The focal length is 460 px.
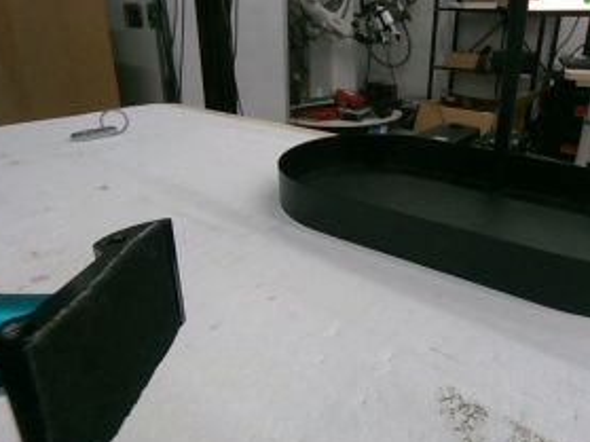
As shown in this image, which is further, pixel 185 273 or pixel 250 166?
pixel 250 166

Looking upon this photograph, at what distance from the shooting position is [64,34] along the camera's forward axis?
72.81 inches

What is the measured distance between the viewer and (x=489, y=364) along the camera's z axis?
18.4 cm

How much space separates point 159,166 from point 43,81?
66.90 inches

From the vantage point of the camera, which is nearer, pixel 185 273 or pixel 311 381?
pixel 311 381

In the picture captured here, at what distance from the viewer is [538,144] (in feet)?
8.680

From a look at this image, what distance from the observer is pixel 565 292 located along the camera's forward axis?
21.0 centimetres

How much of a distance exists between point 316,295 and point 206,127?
403 mm

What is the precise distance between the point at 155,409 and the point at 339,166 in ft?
0.934

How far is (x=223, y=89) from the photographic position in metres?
1.495

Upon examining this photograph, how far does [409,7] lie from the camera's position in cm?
319.7

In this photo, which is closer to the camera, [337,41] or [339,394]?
[339,394]

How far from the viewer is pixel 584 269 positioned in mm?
200

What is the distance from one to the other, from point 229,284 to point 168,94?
4.338ft

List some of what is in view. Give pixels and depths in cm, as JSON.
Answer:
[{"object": "black oval tray", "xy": [451, 227], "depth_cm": 23.8}]

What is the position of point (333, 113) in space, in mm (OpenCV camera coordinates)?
(259, -715, 3038)

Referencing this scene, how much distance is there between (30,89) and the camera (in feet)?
6.021

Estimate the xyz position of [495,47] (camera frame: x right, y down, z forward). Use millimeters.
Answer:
(1360, -1177, 2959)
